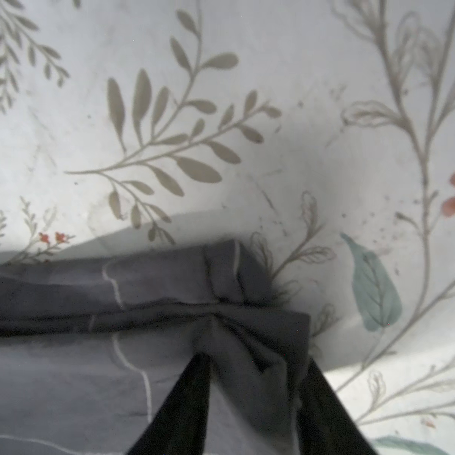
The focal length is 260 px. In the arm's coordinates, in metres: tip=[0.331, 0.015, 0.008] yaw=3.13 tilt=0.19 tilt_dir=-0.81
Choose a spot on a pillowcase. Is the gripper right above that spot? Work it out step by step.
Pillowcase: at (39, 374)
Spot straight below the gripper: (258, 369)
Error right in the image ≈ -0.088 m
Error up in the image ≈ -0.010 m
Image right, in the arm's axes = (cos(yaw), sin(yaw)) = (cos(3.13), sin(3.13)) = (-1.000, 0.012)
Image up, in the arm's axes = (-sin(yaw), cos(yaw)) = (-0.012, -1.000)
Move = error right × image right + error up × image up = -0.088 × (-1.000, 0.012) + (-0.010) × (-0.012, -1.000) = (0.088, 0.009) m
New position = tip + move = (0.331, 0.015) + (0.088, 0.009) = (0.419, 0.024) m
Length of the move = √(0.088² + 0.009²) = 0.088 m
Lined up (within 0.02 m)? 0.088 ≥ 0.02, so no
